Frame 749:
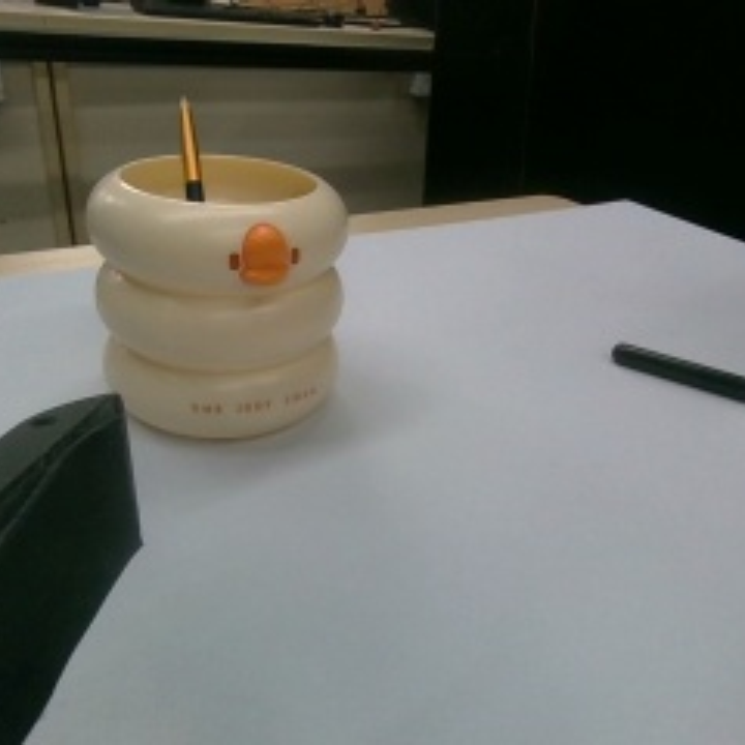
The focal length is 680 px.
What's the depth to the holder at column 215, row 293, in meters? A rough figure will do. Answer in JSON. {"result_m": 0.25}
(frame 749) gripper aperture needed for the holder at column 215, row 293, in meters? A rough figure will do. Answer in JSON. {"result_m": 0.10}
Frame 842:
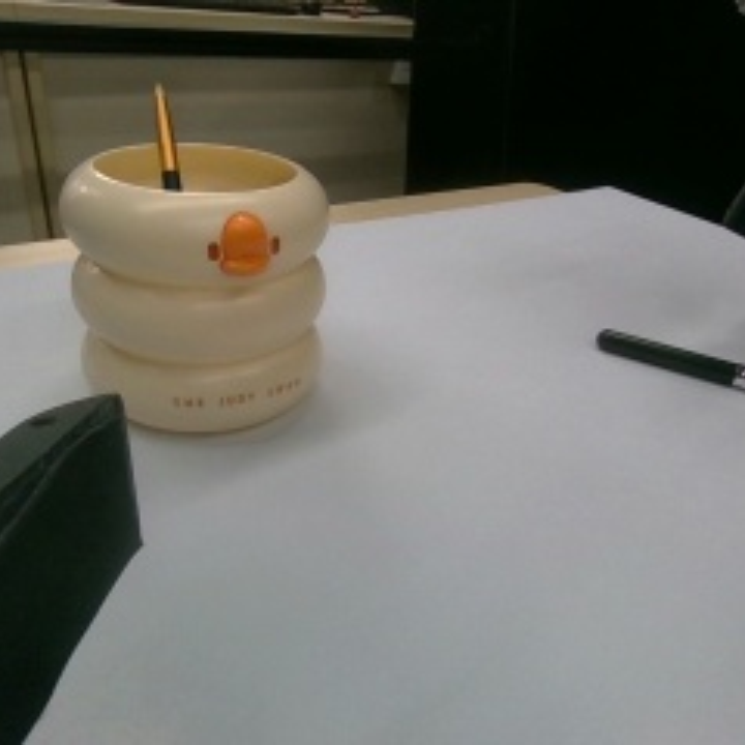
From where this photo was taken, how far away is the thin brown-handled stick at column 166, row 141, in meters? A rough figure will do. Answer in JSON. {"result_m": 0.28}
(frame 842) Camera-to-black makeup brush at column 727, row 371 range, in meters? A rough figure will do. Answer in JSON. {"result_m": 0.35}
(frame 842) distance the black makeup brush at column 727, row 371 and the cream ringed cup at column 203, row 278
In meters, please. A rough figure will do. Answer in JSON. {"result_m": 0.27}
